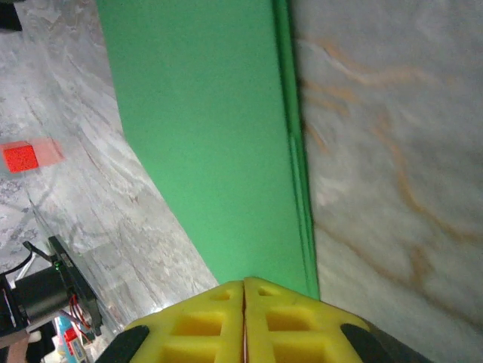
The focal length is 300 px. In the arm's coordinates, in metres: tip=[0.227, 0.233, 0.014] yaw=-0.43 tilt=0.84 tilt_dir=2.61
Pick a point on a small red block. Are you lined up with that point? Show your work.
Small red block: at (20, 157)
Where the gripper would land, going straight down: (252, 289)
Offset right in the picture ≈ -0.388 m
Offset up in the picture ≈ -0.029 m (as if seen from straight overhead; perspective puts the point's pixel above the landing spot)
Picture right, in the arm's axes = (cos(yaw), sin(yaw)) = (cos(-0.43), sin(-0.43)) = (0.909, -0.417)
Picture up, in the arm's axes = (-sin(yaw), cos(yaw)) = (0.417, 0.909)
Move = offset right × picture right + offset up × picture up = -0.388 × (0.909, -0.417) + (-0.029) × (0.417, 0.909) = (-0.365, 0.135) m
Goal = tip + move = (0.227, 0.233) + (-0.365, 0.135) = (-0.138, 0.368) m
Length of the move = √((-0.365)² + 0.135²) = 0.389 m
Lined up (within 0.02 m)? 0.389 ≥ 0.02, so no
